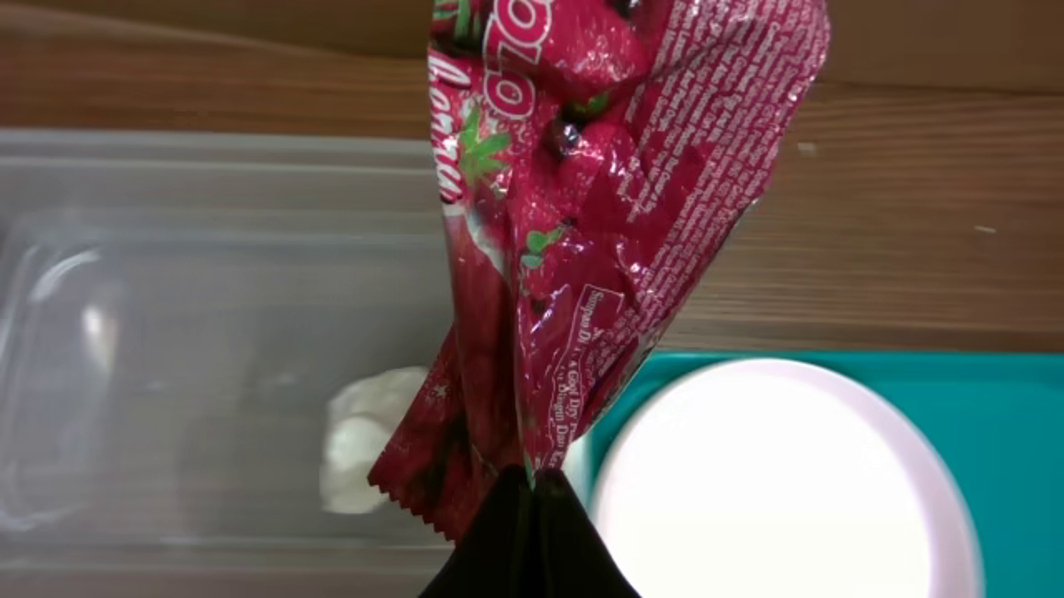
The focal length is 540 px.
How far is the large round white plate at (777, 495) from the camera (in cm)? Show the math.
Real size ≈ 17.6 cm
Edges: (599, 478), (951, 478)
Apparent size = 951 - 599 = 352 px
Depth = focal length × real size / apparent size = 540 × 17.6 / 352 = 27.0 cm
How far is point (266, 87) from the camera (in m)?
0.34
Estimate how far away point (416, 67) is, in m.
0.34
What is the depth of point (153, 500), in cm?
28.0
